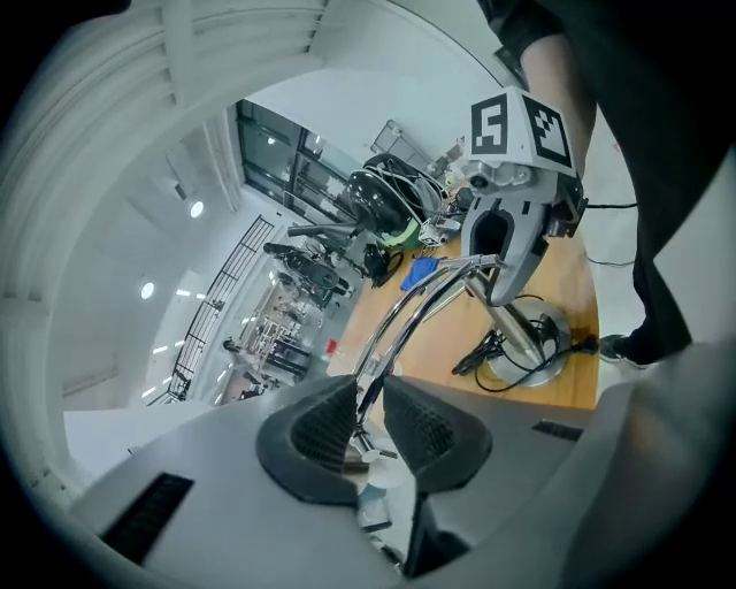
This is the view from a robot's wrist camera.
Operator: Estimate, in the real 3D scene, the distance from the point at (x=247, y=382) to the point at (x=449, y=222). Use a full sentence.
Robot: The vector from the point at (x=247, y=382) to the point at (x=449, y=222) has a length of 5.77 meters.
Operator: Estimate, in the real 3D scene, the distance from the point at (x=378, y=138) to the point at (x=446, y=193). Use a full sentence.
Robot: The vector from the point at (x=378, y=138) to the point at (x=446, y=193) has a length of 2.40 meters.
Operator: Estimate, in the real 3D scene, the distance from the point at (x=231, y=259) to the point at (x=491, y=295). Use a full sentence.
Robot: The vector from the point at (x=231, y=259) to the point at (x=491, y=295) has a length of 6.43 meters.
